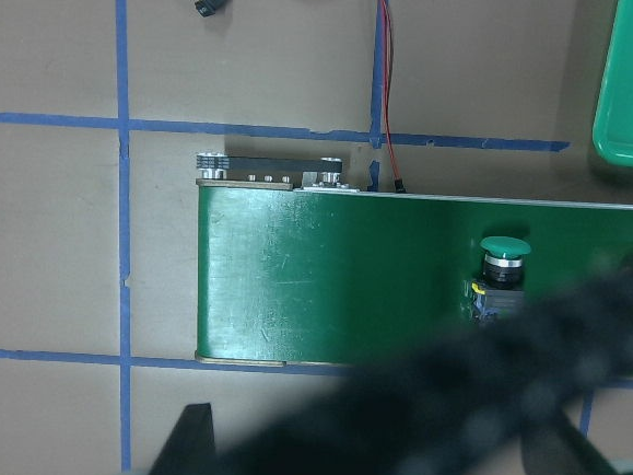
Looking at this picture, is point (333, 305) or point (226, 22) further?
point (226, 22)

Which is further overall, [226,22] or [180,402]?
[180,402]

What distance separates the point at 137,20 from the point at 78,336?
31.5cm

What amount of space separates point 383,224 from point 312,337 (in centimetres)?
11.5

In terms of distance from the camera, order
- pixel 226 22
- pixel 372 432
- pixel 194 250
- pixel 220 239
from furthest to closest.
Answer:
pixel 194 250, pixel 226 22, pixel 220 239, pixel 372 432

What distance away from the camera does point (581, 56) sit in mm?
464

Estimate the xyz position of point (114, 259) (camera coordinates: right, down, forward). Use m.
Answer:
(-0.200, 0.022, 0.505)

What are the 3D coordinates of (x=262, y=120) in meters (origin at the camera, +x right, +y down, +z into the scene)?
(-0.051, -0.110, 0.478)

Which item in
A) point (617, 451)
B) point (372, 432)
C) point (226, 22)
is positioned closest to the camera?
point (372, 432)

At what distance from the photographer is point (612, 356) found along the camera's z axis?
194 mm

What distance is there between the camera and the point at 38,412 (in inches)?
21.08

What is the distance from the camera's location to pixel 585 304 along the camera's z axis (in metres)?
0.205

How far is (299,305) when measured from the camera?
434mm

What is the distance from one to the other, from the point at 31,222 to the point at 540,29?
0.518 metres

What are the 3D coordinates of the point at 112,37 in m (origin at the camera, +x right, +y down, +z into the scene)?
(-0.188, -0.184, 0.467)

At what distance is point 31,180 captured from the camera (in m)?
0.492

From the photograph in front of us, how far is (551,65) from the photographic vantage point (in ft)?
1.529

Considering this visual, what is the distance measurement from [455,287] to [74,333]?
0.378 metres

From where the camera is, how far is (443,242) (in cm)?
42.2

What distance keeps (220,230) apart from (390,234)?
142 millimetres

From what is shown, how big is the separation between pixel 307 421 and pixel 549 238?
0.342 metres

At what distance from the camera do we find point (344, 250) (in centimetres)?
42.5

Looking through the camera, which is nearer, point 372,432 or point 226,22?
point 372,432
